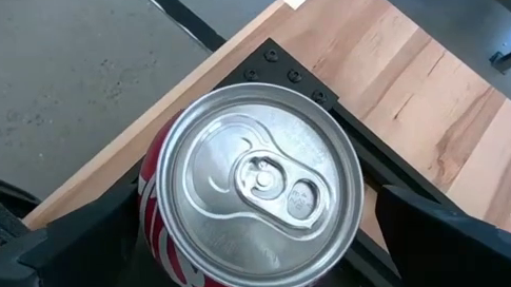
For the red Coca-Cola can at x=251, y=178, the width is 2.4 inches.
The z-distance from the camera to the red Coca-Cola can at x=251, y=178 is 3.3 inches.
